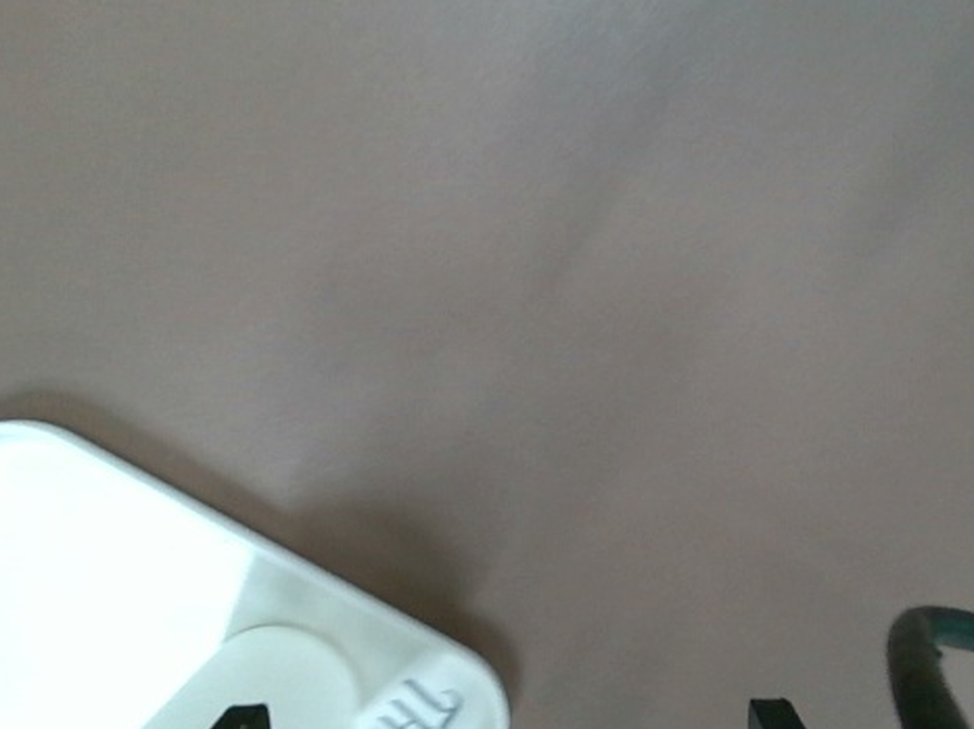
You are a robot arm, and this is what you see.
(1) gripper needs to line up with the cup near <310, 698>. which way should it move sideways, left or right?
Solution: left
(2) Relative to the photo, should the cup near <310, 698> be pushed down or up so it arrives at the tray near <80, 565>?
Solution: up
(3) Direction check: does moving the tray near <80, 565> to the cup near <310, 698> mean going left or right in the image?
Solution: right
